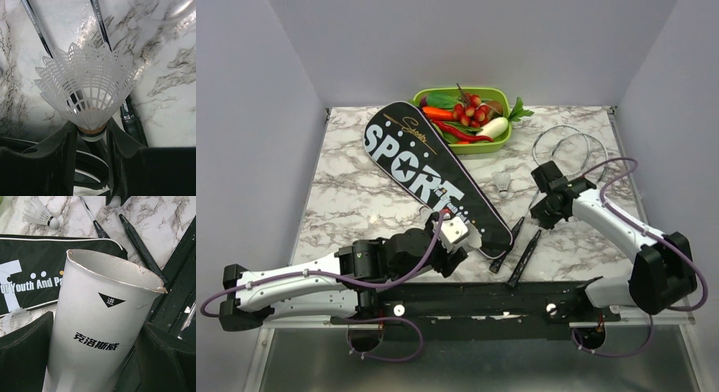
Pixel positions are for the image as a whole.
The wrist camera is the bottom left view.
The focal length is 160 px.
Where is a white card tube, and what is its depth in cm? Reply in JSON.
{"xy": [104, 302], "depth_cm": 8.4}
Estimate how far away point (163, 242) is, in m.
0.386
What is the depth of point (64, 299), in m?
0.096
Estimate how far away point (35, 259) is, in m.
0.327
